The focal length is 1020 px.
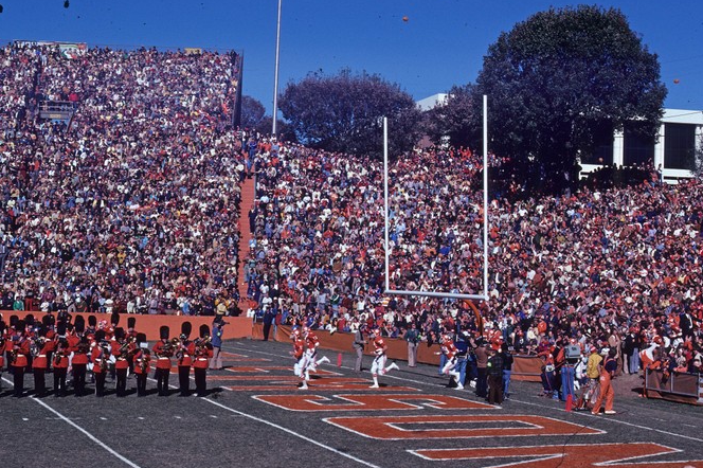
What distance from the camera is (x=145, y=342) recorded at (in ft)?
78.3

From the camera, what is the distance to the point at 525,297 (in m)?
33.0

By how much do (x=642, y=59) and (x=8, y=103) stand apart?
104 ft

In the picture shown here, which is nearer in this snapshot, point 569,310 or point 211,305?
point 569,310

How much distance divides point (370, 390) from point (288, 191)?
19.9 meters

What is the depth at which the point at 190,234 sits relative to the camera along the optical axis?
42274mm

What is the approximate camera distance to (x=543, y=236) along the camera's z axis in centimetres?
3740

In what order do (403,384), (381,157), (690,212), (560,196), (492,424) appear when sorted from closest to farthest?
(492,424) < (403,384) < (690,212) < (560,196) < (381,157)

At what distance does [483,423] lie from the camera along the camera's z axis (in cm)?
2087

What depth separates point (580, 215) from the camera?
38.4 meters

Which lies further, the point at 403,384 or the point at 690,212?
the point at 690,212

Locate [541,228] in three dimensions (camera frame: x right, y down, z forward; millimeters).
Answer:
(7047, -217, 37860)

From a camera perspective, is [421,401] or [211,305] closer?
[421,401]

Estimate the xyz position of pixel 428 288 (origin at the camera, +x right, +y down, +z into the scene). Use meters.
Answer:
(2.61, 1.85, 34.70)

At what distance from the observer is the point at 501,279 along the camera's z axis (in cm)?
3514

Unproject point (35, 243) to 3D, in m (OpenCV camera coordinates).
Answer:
(-12.90, 0.37, 41.64)

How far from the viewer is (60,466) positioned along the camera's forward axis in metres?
15.3

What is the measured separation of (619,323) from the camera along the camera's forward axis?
28.4m

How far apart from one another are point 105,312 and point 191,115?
15.4 metres

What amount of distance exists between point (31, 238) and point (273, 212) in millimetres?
9994

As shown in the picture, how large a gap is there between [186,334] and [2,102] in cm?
3362

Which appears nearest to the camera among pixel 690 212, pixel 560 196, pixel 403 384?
pixel 403 384

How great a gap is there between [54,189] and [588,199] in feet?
75.4
